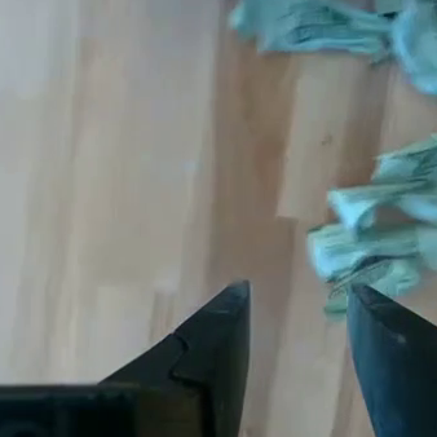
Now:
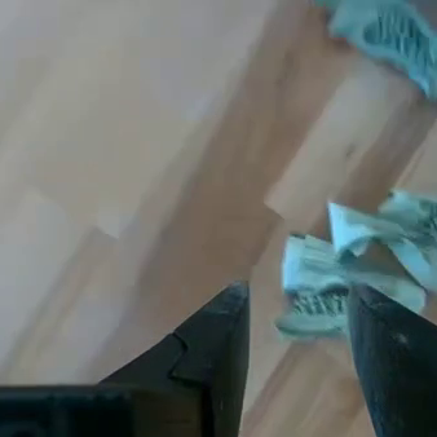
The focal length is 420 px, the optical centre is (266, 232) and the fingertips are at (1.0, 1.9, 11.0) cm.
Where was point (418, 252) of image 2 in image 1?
[424, 200]
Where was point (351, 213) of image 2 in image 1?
[350, 193]
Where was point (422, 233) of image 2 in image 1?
[421, 180]
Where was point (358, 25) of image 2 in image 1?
[284, 35]
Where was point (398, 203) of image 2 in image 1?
[387, 165]
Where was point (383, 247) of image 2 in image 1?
[391, 208]
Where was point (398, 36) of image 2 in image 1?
[323, 25]
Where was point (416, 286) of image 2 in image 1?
[436, 229]
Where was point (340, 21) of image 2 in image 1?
[268, 39]
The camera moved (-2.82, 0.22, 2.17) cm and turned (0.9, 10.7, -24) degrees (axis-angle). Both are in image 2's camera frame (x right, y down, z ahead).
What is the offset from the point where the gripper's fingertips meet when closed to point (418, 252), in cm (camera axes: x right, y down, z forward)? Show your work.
Match in image 1: (424, 200)
Lens distortion: small
With the camera's turn undone = (424, 200) rotated by (-0.9, -10.7, 24) degrees = (340, 256)
Disparity in x = 340 - 418 = -78 px
Pixels from centre = 340 - 266 = 74 px
Depth = (focal length · move right - pixels from centre · move ahead) / disparity = (420 · (-2.82) - 74 · 2.17) / (-78) = (-1184.4 - 160.58) / (-78) = -1344.98 / (-78) = 17.2 cm
Right of the camera = (x - centre x) · depth / focal length = (418 - 266) · 17.2 / 420 = 6.2 cm
Down from the camera = (y - centre y) · depth / focal length = (252 - 232) · 17.2 / 420 = 0.8 cm
Offset = (right, down, depth) - fingertips = (6.2, 0.8, 17.2) - (1.0, 1.9, 11.0) = (5.2, -1.1, 6.2) cm
Between the fingers? no
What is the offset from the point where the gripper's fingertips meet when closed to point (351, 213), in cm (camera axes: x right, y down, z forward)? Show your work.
Match in image 1: (350, 193)
Lens distortion: small
With the camera's turn undone = (350, 193) rotated by (-0.9, -10.7, 24) degrees = (280, 221)
Disparity in x = 280 - 351 = -71 px
Pixels from centre = 280 - 266 = 14 px
Depth = (focal length · move right - pixels from centre · move ahead) / disparity = (420 · (-2.82) - 14 · 2.17) / (-71) = (-1184.4 - 30.38) / (-71) = -1214.78 / (-71) = 17.1 cm
Right of the camera = (x - centre x) · depth / focal length = (351 - 266) · 17.1 / 420 = 3.5 cm
Down from the camera = (y - centre y) · depth / focal length = (213 - 232) · 17.1 / 420 = -0.8 cm
Offset = (right, down, depth) - fingertips = (3.5, -0.8, 17.1) - (1.0, 1.9, 11.0) = (2.5, -2.7, 6.1) cm
Between the fingers? no
